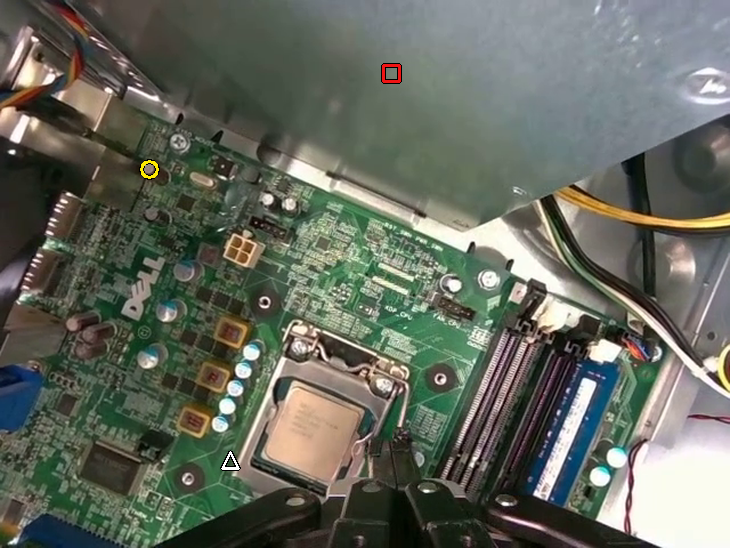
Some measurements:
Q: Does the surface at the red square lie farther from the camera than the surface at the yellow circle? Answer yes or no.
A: No.
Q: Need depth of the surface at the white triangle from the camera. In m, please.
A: 0.176 metres.
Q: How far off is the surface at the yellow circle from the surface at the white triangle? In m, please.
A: 0.115 metres.
